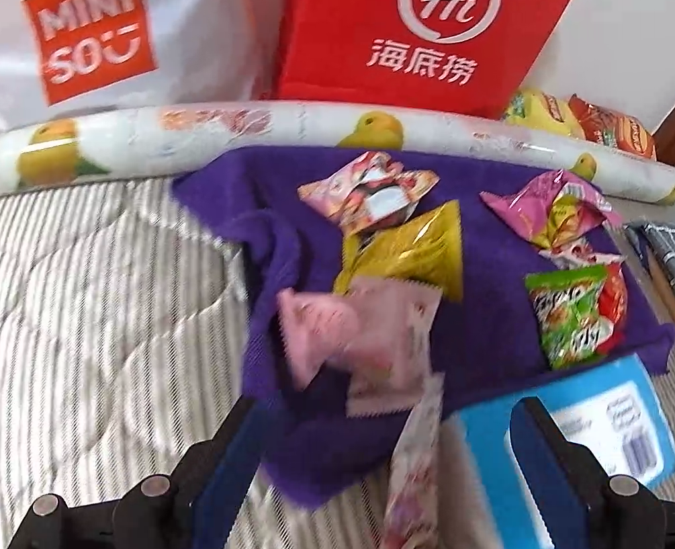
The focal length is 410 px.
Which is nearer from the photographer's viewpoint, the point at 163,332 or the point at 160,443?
the point at 160,443

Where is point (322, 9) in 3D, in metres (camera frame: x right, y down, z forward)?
(-0.017, -0.198, 0.264)

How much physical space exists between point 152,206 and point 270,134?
0.10 m

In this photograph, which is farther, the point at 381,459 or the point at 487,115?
the point at 487,115

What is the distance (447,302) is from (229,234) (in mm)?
152

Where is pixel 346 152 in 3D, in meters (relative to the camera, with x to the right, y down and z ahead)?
(0.006, -0.092, 0.303)

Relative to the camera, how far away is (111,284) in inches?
9.35

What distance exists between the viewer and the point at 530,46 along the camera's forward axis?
0.31 metres

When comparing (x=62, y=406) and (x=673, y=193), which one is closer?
(x=62, y=406)

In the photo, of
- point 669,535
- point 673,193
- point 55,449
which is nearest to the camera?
point 669,535

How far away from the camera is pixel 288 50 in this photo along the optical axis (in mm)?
293

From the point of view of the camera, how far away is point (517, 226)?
0.33 m

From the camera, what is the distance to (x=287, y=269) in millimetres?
241

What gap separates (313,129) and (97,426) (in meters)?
0.24

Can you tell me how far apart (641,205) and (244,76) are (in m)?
0.53

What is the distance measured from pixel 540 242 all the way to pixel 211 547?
33.4 cm

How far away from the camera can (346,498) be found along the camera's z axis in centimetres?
19.4

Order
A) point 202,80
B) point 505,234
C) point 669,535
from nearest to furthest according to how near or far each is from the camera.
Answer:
1. point 669,535
2. point 202,80
3. point 505,234

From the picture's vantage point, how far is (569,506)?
6.3 centimetres

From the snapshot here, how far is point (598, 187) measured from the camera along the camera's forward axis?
397mm

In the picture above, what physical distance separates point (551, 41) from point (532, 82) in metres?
0.07

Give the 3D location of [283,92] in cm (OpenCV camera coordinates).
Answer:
(-4.9, -15.4, 32.5)

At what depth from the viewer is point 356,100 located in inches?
13.37
